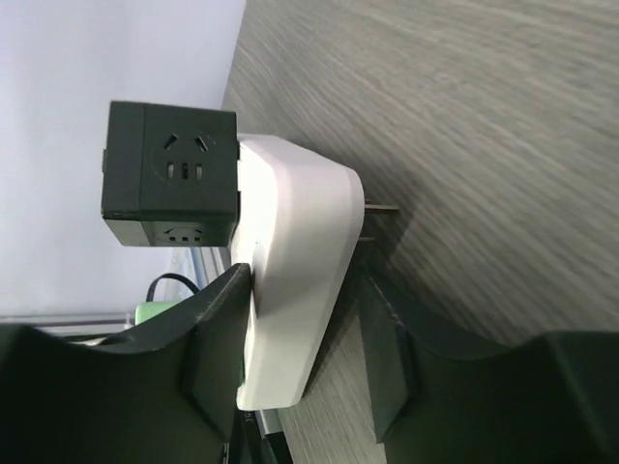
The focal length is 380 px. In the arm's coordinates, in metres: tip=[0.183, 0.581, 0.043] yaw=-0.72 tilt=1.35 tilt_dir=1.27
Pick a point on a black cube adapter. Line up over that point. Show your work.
Black cube adapter: at (170, 157)
Spot straight below the gripper: (352, 280)
Offset right in the picture ~ -0.031 m
Offset up in the picture ~ 0.052 m
Picture right, in the arm's axes = (cos(yaw), sin(yaw)) = (cos(-0.72), sin(-0.72)) = (0.752, -0.659)
Picture up, in the arm's axes = (-sin(yaw), cos(yaw)) = (0.659, 0.752)
Move = offset right * picture right + offset up * picture up = -0.031 * (0.752, -0.659) + 0.052 * (0.659, 0.752) = (0.011, 0.060) m
Target = tip + move = (0.183, 0.581) + (0.011, 0.060) = (0.194, 0.641) m
Distance to move = sqrt(0.011**2 + 0.060**2) = 0.061 m
Lined up before moving (within 0.02 m)? 0.061 >= 0.02, so no
